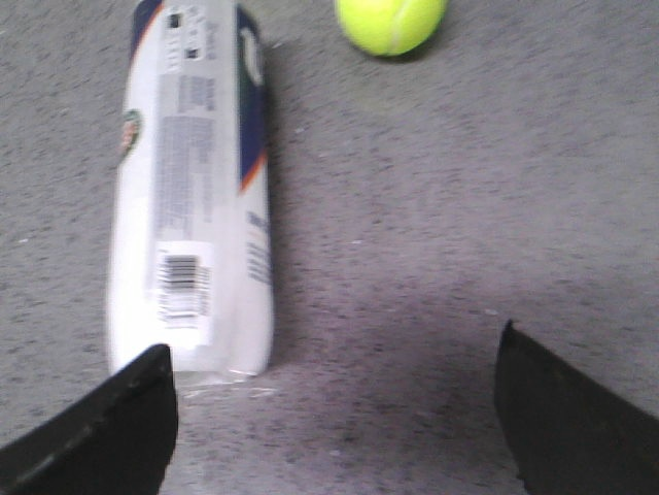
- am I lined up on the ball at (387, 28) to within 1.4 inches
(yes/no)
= no
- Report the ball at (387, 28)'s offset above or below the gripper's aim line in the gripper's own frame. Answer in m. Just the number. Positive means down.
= -0.080
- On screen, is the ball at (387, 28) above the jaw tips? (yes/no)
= yes
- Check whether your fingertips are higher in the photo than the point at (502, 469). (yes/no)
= yes
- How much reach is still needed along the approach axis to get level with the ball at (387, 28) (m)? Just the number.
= 0.230
